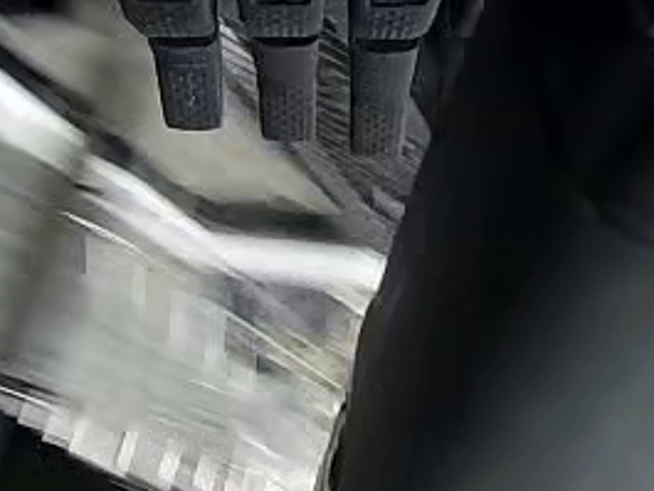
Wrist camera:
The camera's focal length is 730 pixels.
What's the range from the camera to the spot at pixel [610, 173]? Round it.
I'd say 2 inches.
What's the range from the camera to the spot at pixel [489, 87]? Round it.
I'd say 2 inches.
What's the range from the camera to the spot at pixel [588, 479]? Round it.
I'd say 2 inches.
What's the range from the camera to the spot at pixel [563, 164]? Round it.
I'd say 2 inches.
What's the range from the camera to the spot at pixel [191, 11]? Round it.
I'd say 5 inches.
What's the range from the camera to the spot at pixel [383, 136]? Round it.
I'd say 6 inches.
